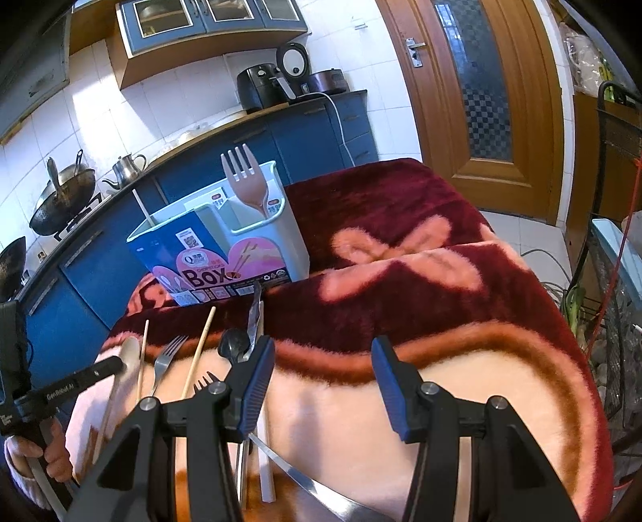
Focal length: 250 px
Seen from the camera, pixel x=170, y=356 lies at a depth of 20.4 centimeters.
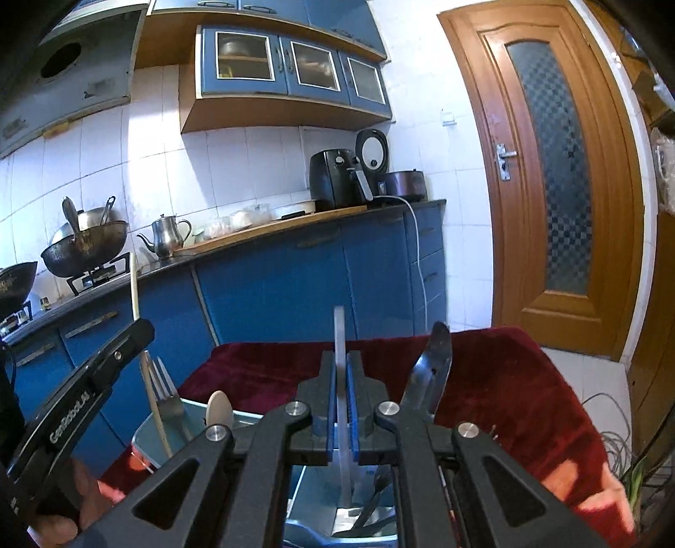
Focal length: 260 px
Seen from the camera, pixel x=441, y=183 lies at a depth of 123.6 centimeters.
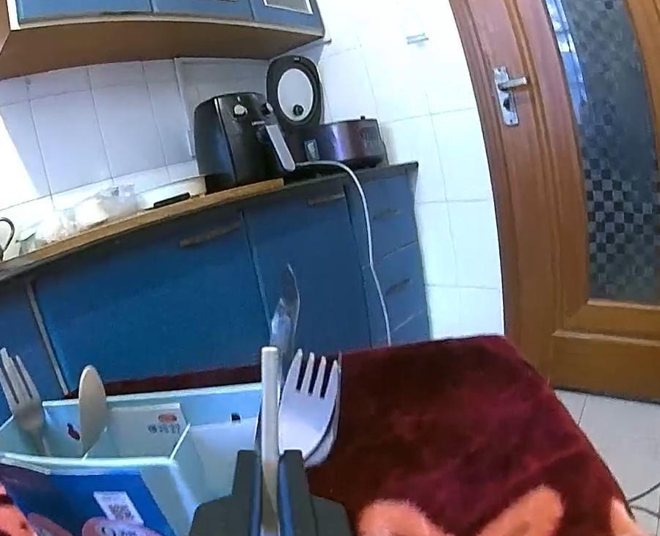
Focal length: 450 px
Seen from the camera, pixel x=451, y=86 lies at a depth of 134.6 centimeters.
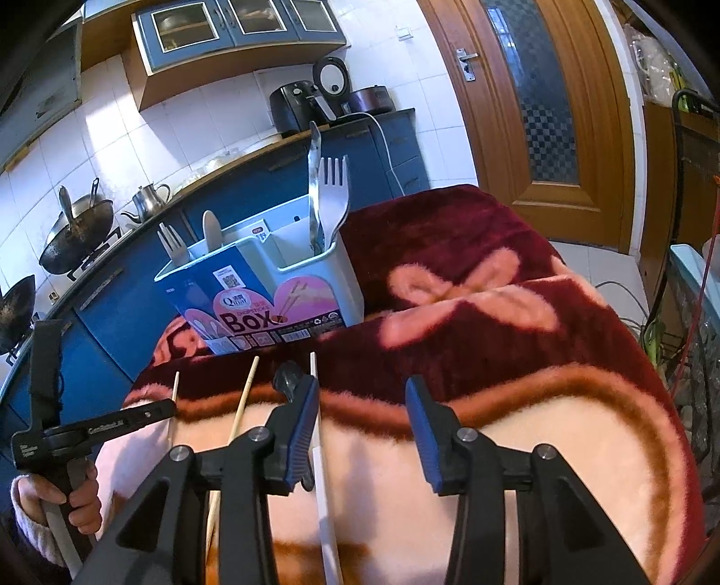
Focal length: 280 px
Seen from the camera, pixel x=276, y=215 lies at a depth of 24.0 centimeters.
